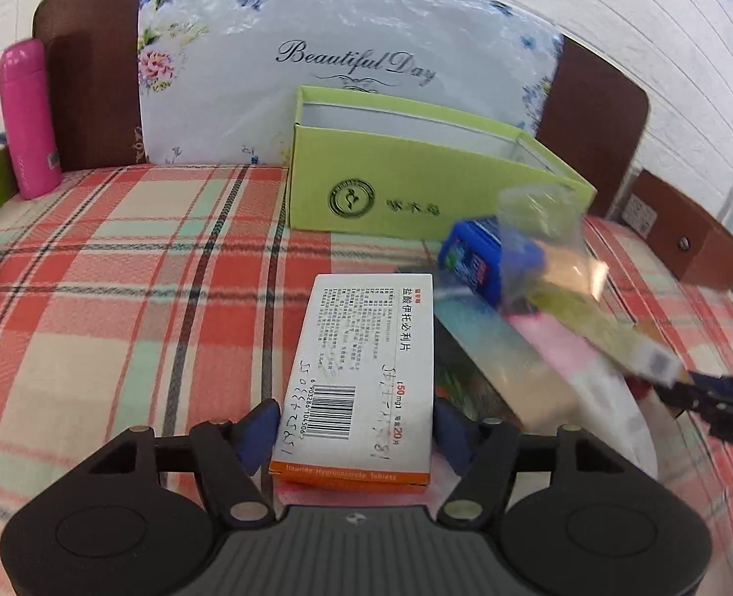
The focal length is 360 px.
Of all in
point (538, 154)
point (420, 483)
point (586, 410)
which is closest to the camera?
point (420, 483)

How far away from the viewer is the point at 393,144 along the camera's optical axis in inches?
9.67

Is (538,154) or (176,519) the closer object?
(176,519)

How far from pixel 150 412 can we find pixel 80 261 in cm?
15.5

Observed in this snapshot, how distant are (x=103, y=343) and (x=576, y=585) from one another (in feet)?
0.783

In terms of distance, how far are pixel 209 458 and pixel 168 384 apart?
0.389 feet

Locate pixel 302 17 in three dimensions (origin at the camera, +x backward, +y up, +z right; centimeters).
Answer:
(-29.0, 29.2, -6.3)

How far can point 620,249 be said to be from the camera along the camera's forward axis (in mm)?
421

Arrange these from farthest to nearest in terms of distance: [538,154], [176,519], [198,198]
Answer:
[538,154]
[198,198]
[176,519]

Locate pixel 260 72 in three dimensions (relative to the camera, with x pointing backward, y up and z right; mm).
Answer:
(-324, 245, -111)

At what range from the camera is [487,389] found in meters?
0.160

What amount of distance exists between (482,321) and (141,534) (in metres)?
0.188

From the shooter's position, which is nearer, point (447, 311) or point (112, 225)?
point (447, 311)

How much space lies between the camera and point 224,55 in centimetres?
30.1

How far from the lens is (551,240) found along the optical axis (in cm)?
18.1

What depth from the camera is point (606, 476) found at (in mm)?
60

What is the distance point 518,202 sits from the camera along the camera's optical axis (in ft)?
0.581

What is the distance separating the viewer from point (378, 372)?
14.2 centimetres

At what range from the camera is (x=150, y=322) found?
0.645 ft

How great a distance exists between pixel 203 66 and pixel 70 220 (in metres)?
0.210

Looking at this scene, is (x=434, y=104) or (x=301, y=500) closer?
(x=301, y=500)

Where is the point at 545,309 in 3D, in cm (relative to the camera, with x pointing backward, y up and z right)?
(-21.7, -0.6, 11.7)
